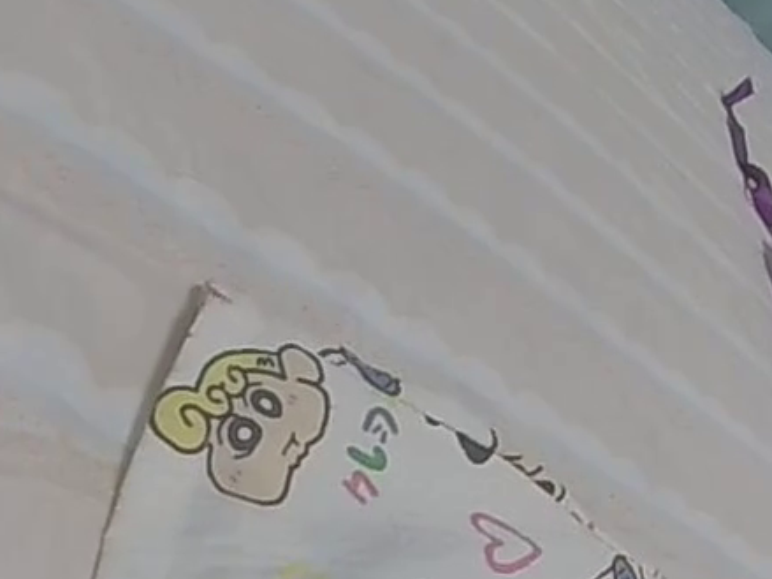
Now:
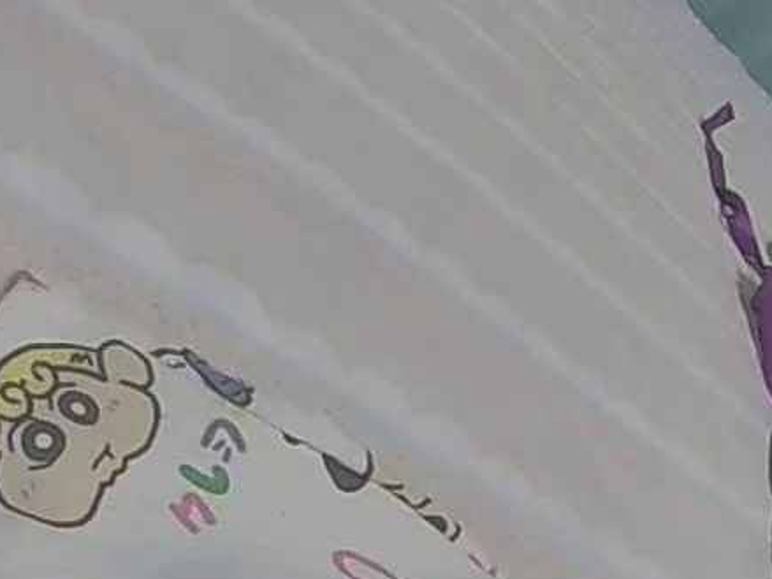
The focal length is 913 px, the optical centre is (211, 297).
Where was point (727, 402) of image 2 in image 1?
[761, 367]
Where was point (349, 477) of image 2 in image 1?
[478, 451]
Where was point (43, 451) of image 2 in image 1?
[244, 442]
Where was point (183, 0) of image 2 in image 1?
[285, 21]
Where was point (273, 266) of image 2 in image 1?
[391, 267]
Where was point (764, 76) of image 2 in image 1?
out of view
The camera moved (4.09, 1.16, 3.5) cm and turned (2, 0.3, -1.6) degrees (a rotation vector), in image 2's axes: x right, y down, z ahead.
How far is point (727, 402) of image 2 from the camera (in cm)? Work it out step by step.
Match in image 1: (761, 367)
Lens distortion: too large to triangulate
Estimated depth: about 44.5 cm
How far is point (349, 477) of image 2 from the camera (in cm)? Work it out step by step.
Match in image 1: (478, 451)
Lens distortion: small
With the camera's turn undone = (478, 451) rotated by (-2, -0.3, 1.6) degrees = (470, 491)
Shift in x = 470 - 349 = 121 px
Pixels from centre = 470 - 211 = 259 px
Depth = (focal length * move right - pixels from centre * move ahead) / shift = (913 * 4.09 - 259 * 3.5) / 121 = (3734.17 - 906.5) / 121 = 2827.67 / 121 = 23.4 cm
